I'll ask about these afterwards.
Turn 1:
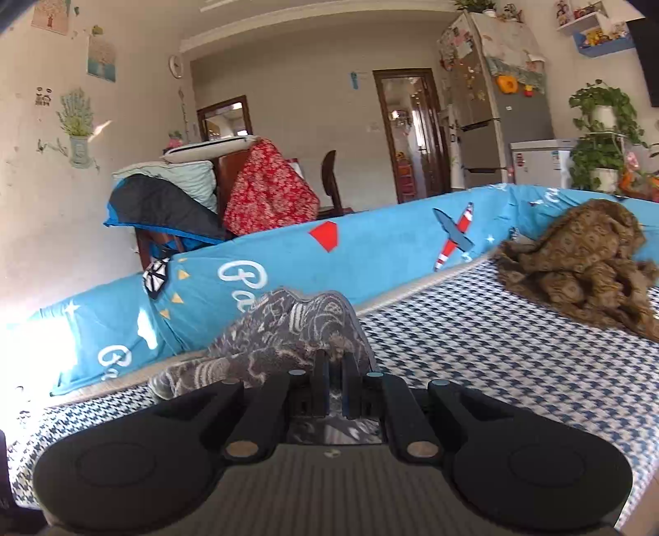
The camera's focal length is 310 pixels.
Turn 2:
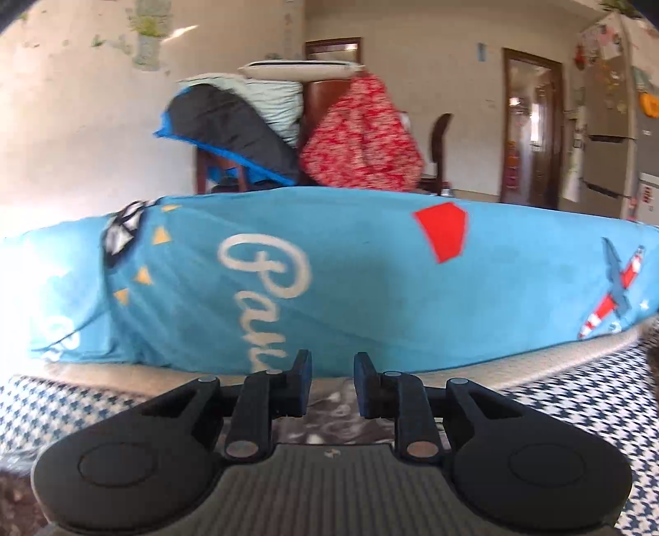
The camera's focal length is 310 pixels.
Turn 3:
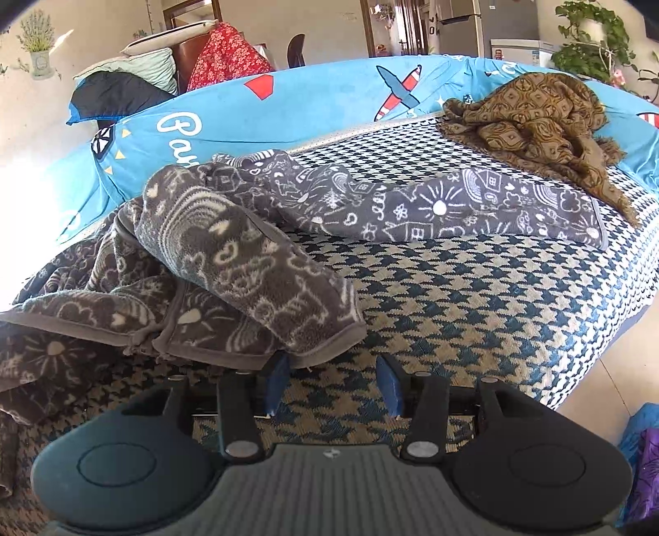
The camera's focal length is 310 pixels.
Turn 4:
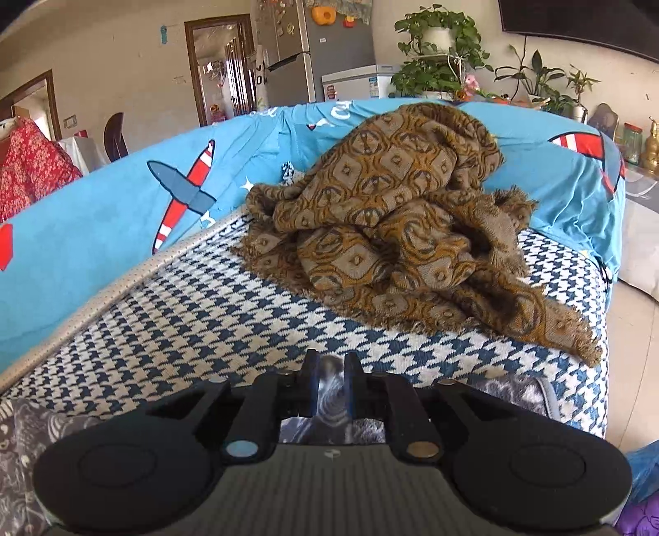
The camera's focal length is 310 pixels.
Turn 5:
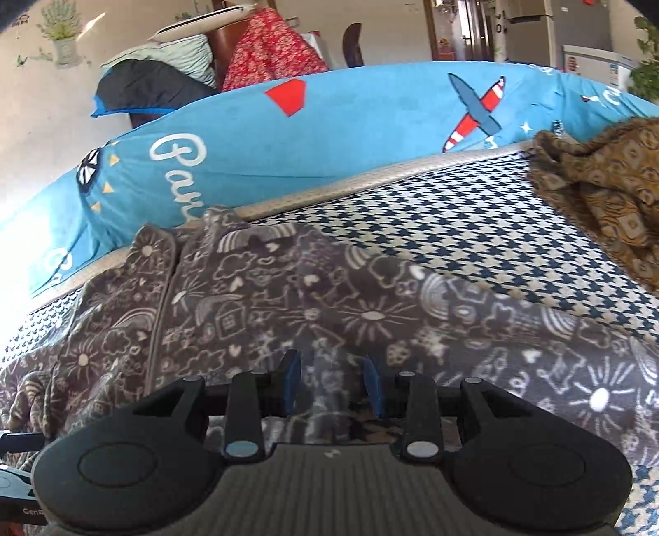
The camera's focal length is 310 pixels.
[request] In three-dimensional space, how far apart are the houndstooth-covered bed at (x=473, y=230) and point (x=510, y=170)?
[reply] 0.19 m.
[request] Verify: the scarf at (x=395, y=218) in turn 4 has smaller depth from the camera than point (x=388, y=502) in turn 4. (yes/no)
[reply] No.
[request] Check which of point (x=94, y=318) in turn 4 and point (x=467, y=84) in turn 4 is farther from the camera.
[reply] Point (x=467, y=84) in turn 4.
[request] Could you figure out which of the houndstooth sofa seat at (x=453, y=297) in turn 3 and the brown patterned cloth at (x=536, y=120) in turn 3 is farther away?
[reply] The brown patterned cloth.
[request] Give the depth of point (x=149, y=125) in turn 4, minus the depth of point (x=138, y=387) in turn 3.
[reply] 2.48 m.
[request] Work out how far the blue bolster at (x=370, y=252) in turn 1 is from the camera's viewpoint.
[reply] 0.60 m.
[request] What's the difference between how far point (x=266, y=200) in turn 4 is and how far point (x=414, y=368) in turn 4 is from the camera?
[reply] 0.20 m.
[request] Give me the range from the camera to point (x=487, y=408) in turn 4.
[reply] 0.07 m.
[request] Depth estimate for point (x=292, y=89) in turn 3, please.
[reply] 0.51 m.
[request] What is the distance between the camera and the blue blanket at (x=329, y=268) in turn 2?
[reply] 0.27 m.
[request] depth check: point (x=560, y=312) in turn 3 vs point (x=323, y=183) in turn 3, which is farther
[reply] Point (x=323, y=183) in turn 3.
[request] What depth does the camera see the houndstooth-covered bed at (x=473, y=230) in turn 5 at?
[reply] 0.29 m.
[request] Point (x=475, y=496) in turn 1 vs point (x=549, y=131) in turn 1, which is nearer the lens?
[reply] Point (x=475, y=496) in turn 1.
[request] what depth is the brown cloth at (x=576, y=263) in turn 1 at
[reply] 0.38 m.
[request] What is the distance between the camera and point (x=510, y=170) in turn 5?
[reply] 0.38 m.
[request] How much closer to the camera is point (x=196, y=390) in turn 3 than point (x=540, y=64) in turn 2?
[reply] 2.22 m.
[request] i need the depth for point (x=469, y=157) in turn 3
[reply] 0.41 m.
